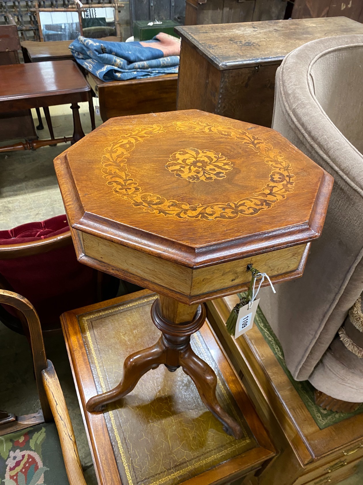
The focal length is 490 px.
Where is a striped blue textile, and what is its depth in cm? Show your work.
Location: (122, 59)
Edge pixels: (72, 52), (177, 65)
Apparent span = √((177 - 72)² + (65 - 52)²) = 106 px
Real span ≈ 42.7 cm
Distance = focal length × real span / apparent span = 490 × 42.7 / 106 = 197.4 cm
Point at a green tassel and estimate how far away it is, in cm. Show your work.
Location: (241, 303)
Edge pixels: (228, 333), (255, 268)
Apparent span = √((255 - 228)² + (333 - 268)²) = 70 px
Real span ≈ 10.4 cm
Distance = focal length × real span / apparent span = 490 × 10.4 / 70 = 72.8 cm
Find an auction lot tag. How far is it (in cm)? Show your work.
Location: (246, 318)
Edge pixels: (235, 338), (258, 298)
Apparent span = √((258 - 235)² + (338 - 298)²) = 46 px
Real span ≈ 7.0 cm
Distance = focal length × real span / apparent span = 490 × 7.0 / 46 = 74.6 cm
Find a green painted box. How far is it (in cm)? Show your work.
Location: (153, 29)
Edge pixels: (133, 31), (179, 24)
Apparent span = √((179 - 133)² + (31 - 24)²) = 47 px
Real span ≈ 27.3 cm
Distance = focal length × real span / apparent span = 490 × 27.3 / 47 = 284.6 cm
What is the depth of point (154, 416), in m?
1.00
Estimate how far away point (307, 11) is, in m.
2.19
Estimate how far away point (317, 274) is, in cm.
84.4
